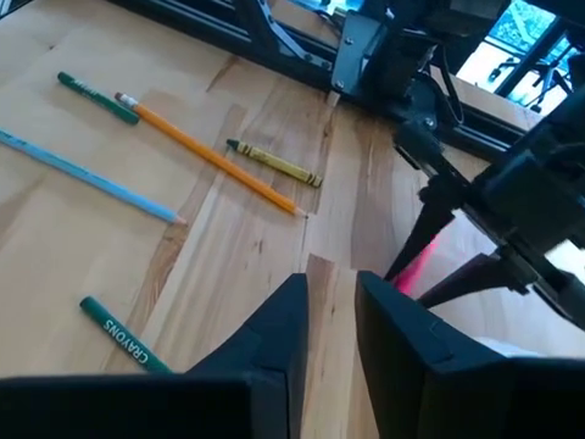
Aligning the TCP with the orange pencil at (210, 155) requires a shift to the left.
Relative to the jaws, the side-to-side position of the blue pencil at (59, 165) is 168 mm left.
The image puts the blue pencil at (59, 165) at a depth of 270 mm.
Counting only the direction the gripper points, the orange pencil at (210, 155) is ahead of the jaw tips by 222 mm.
